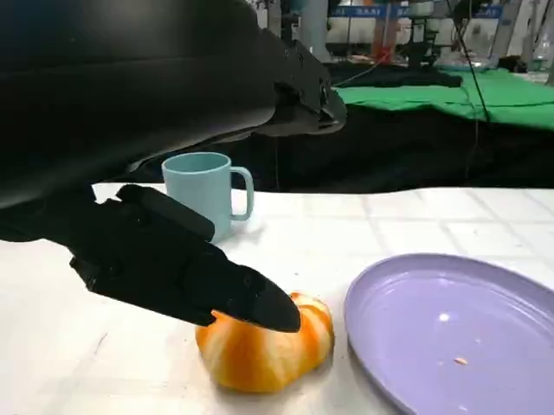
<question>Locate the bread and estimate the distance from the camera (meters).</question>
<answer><268, 350>, 0.232 m</answer>
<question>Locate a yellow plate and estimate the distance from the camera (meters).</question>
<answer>There isn't a yellow plate in this view.</answer>
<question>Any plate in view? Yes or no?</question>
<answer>Yes</answer>
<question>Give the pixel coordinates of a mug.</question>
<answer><208, 189></answer>
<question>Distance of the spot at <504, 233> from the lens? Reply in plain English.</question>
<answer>It's roughly 0.440 m from the lens.</answer>
